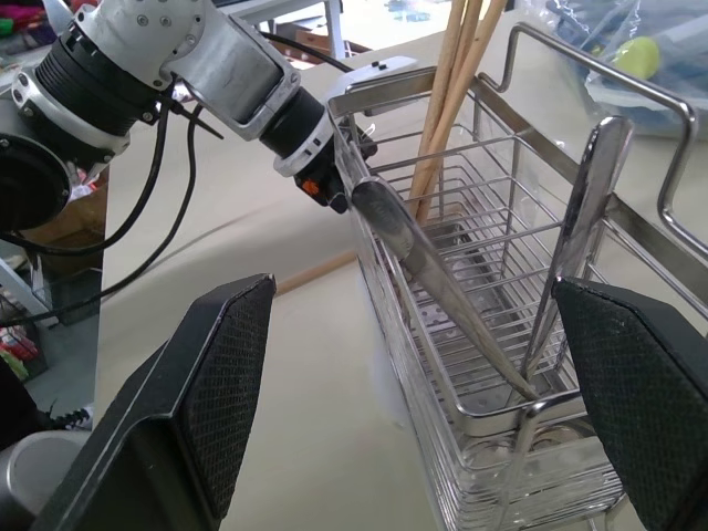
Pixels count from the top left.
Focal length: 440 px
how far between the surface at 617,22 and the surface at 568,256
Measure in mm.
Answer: Roughly 425 mm.
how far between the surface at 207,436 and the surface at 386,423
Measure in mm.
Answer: Roughly 197 mm.
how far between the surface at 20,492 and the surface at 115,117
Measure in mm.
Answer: Roughly 329 mm.
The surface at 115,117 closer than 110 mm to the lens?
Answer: No.
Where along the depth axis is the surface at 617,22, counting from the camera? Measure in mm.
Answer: Roughly 436 mm.
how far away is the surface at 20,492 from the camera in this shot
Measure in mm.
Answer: Roughly 367 mm.
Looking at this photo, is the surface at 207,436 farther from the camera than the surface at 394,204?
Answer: No.
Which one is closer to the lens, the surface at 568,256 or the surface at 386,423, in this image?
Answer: The surface at 568,256.
